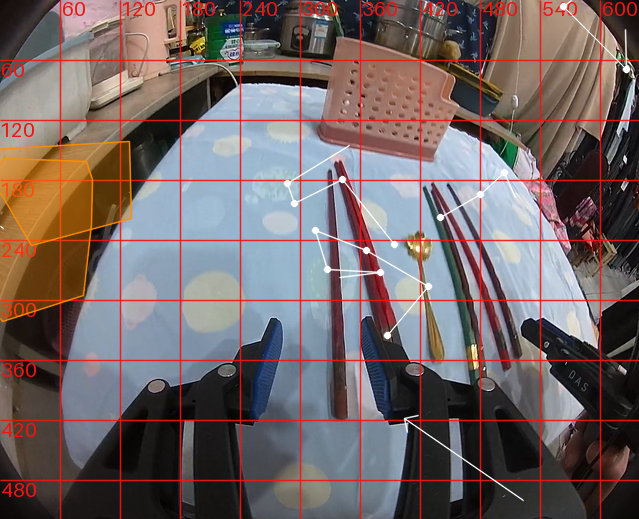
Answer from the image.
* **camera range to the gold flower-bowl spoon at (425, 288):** 8 inches
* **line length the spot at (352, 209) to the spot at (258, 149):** 6 inches
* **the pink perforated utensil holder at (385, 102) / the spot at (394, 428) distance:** 13 inches
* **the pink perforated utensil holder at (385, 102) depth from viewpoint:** 10 inches
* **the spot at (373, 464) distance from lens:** 4 inches
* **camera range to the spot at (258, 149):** 11 inches
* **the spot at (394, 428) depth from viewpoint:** 5 inches
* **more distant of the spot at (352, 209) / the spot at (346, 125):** the spot at (346, 125)
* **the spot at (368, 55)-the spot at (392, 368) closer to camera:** the spot at (392, 368)
